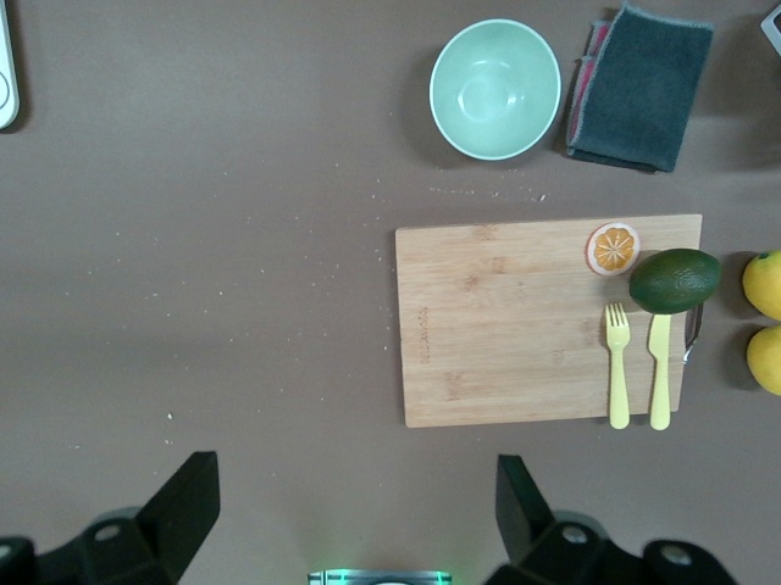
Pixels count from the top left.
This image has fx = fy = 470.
What's the approach distance from the fingertips to the board at column 548, row 318, in inches? Round it. Say it as you would aloud.
Answer: fourteen inches
To center the gripper on the green bowl at column 494, row 88, go left or right?
Answer: right
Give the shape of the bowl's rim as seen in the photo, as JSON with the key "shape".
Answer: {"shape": "round"}
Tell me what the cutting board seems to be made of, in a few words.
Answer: Light-coloured wood or bamboo
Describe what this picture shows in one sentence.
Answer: A grey tabletop seen from above holds a wooden cutting board with a citrus slice, an avocado and a yellow fork and knife, with a mint green bowl, folded cloths and yellow fruits nearby and black gripper parts at the bottom edge.
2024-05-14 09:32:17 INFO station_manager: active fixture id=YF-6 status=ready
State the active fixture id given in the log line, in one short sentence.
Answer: The active fixture id is YF-6.
